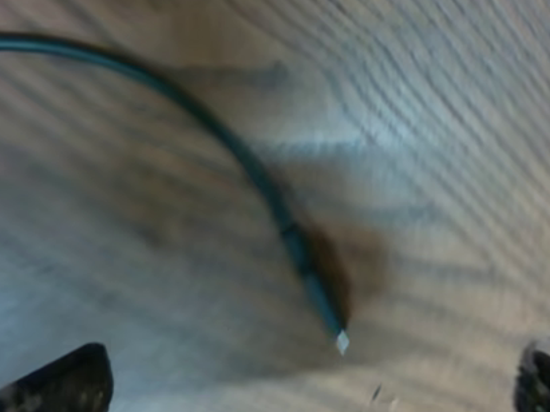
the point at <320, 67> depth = 0.12 m
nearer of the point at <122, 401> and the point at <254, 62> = the point at <254, 62>
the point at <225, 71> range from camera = 0.12 m
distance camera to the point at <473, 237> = 0.14 m
